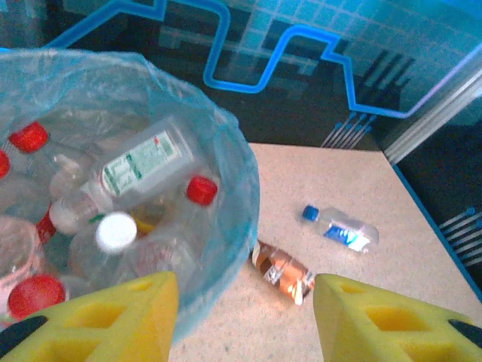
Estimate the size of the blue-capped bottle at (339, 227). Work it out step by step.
Physical size ≈ 16.2 cm
Opposite edges: (303, 210), (374, 243)
Size in pixels = √((374 - 303)² + (243 - 210)²) = 78 px
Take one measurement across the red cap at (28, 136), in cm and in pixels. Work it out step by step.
Physical size ≈ 2.3 cm
Opposite edges: (24, 128), (36, 150)
Size in pixels = √((36 - 24)² + (150 - 128)²) = 25 px
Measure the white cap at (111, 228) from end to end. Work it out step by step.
Physical size ≈ 3.1 cm
Opposite edges: (102, 219), (128, 245)
Size in pixels = √((128 - 102)² + (245 - 219)²) = 37 px
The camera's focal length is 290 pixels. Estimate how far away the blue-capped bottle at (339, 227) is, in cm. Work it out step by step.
Depth = focal length · physical size / size in pixels = 290 · 16.2 / 78 = 60.2 cm
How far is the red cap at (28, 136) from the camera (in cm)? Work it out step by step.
Depth = focal length · physical size / size in pixels = 290 · 2.3 / 25 = 26.7 cm
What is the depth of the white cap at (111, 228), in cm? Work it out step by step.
Depth = focal length · physical size / size in pixels = 290 · 3.1 / 37 = 24.3 cm
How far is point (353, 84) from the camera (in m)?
0.654
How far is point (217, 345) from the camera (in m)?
0.431
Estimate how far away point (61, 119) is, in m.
0.305
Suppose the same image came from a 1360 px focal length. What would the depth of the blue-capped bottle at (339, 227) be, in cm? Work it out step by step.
Depth = focal length · physical size / size in pixels = 1360 · 16.2 / 78 = 282.5 cm
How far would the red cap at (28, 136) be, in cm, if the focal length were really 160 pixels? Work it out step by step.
Depth = focal length · physical size / size in pixels = 160 · 2.3 / 25 = 14.7 cm
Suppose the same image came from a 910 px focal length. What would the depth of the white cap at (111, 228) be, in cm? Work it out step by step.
Depth = focal length · physical size / size in pixels = 910 · 3.1 / 37 = 76.2 cm
